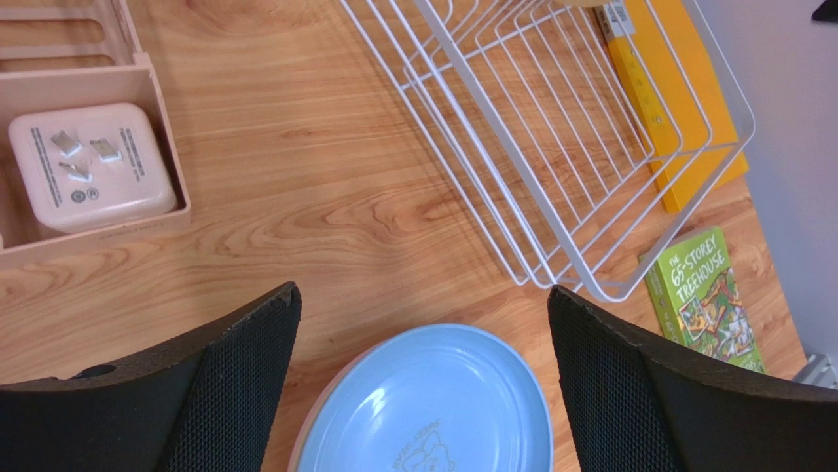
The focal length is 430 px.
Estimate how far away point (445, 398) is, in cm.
32.5
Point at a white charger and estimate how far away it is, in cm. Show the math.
Pixel: (91, 164)
Edge pixels: (79, 108), (105, 225)
Size in pixels = √((105 - 79)² + (225 - 108)²) = 120 px
Real size ≈ 5.8 cm
Depth = focal length × real size / size in pixels = 430 × 5.8 / 120 = 20.8 cm
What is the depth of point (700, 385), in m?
0.068
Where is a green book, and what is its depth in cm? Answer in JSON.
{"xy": [691, 280], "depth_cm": 48.0}
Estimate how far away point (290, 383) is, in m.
0.289
